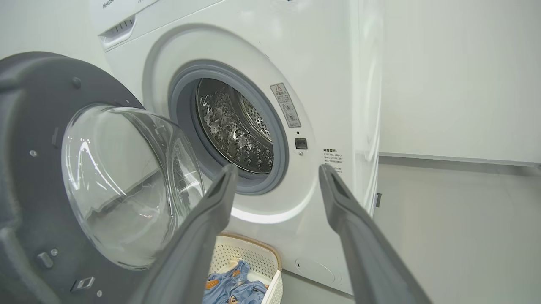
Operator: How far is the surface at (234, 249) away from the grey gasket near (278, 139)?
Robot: They're about 17.8 in apart.
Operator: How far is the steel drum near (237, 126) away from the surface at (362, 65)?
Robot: They're about 20.2 in apart.
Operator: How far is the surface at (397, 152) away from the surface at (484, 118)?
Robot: They're about 12.6 in apart.
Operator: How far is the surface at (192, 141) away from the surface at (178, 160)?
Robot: They're about 7.7 in apart.
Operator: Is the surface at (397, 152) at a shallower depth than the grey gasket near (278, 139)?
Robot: No.
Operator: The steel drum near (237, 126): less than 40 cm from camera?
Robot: No.
